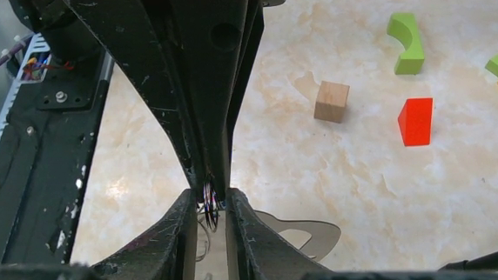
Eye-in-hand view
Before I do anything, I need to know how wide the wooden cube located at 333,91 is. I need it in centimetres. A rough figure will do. I'd estimate 3 centimetres.
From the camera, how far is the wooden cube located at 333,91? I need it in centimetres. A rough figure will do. Estimated at 39 centimetres.
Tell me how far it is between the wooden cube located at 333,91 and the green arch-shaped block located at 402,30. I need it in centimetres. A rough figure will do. Just about 14 centimetres.
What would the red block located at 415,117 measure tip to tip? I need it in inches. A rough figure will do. It comes to about 2 inches.
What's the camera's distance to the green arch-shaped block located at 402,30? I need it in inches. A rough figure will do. Approximately 18 inches.
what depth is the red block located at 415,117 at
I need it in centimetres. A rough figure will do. 38 centimetres, roughly.
